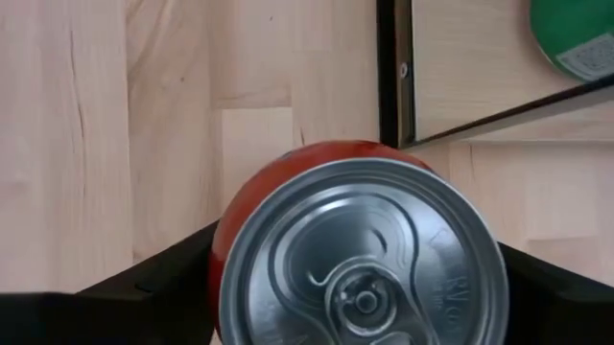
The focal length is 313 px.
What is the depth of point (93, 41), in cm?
16.6
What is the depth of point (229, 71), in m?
0.172
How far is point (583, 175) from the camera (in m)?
0.186
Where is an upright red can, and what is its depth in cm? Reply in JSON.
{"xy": [357, 257], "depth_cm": 6.6}
